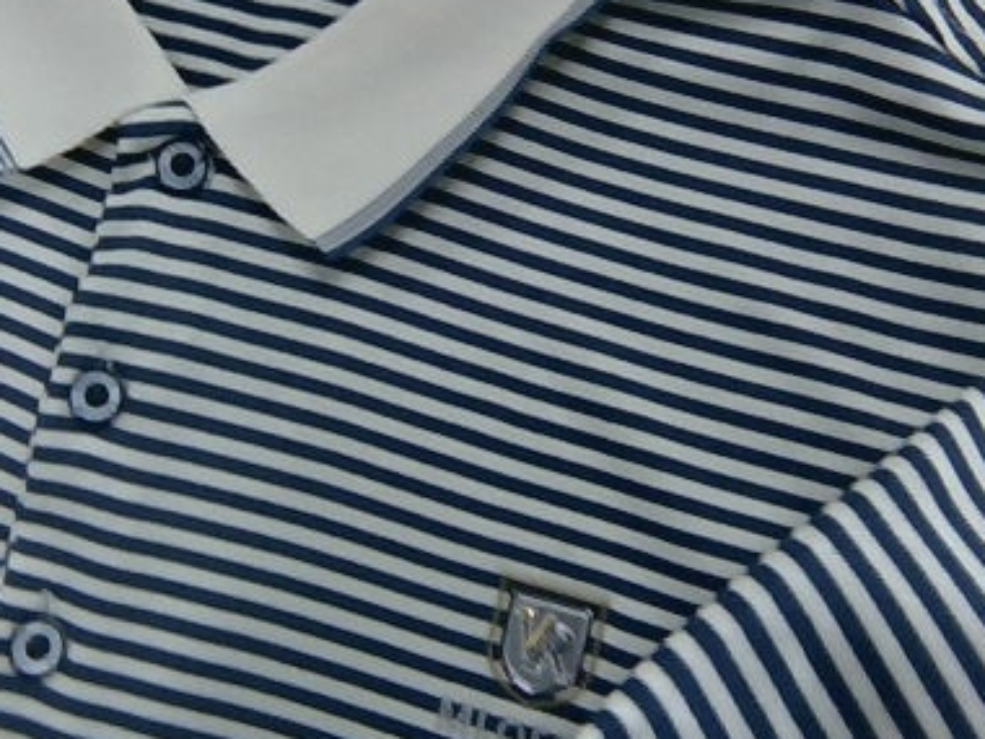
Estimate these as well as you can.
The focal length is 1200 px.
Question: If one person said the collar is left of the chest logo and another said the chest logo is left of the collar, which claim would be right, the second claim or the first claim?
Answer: the first claim

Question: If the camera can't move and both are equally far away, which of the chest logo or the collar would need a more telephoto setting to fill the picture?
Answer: the chest logo

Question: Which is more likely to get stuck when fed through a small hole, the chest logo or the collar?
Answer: the collar

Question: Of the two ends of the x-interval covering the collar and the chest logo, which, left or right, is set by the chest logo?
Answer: right

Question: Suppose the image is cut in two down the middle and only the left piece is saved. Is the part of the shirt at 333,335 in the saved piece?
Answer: yes

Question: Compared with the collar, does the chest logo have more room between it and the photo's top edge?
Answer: yes

